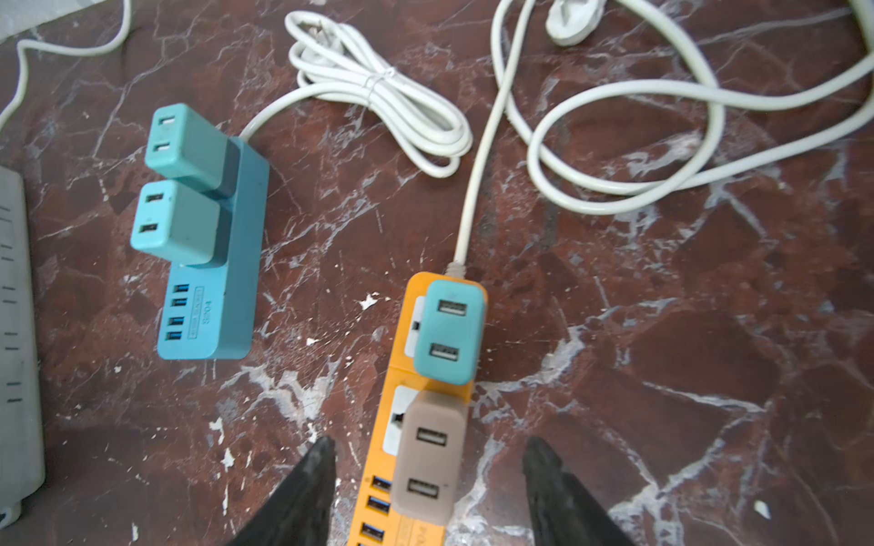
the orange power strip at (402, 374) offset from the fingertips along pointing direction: 7.3 centimeters.
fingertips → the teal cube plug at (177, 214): 19.2 centimeters.
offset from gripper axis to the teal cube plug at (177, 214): Left by 15.0 centimeters, up by 3.6 centimeters.
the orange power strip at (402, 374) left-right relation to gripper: Left.
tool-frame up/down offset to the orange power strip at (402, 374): Down by 3.9 centimeters.
